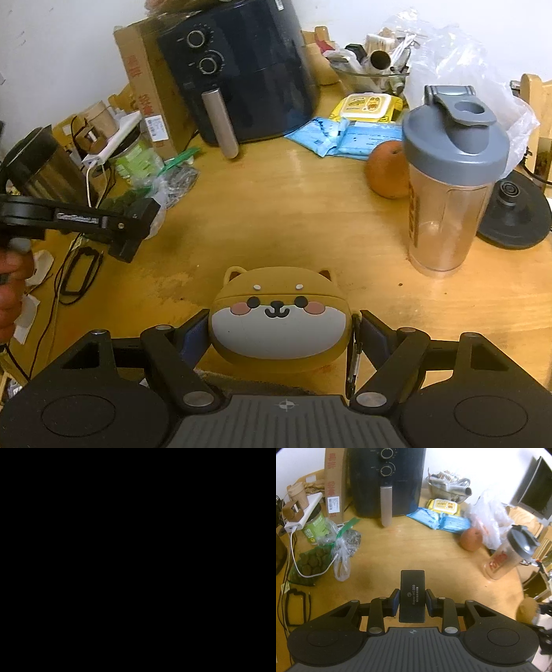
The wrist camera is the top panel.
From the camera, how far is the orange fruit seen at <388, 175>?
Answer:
13.9 inches
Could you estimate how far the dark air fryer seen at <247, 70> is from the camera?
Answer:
18.1 inches
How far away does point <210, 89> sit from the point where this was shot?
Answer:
18.8 inches
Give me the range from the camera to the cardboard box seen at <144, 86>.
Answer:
19.4 inches
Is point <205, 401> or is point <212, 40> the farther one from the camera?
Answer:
Point <212, 40>
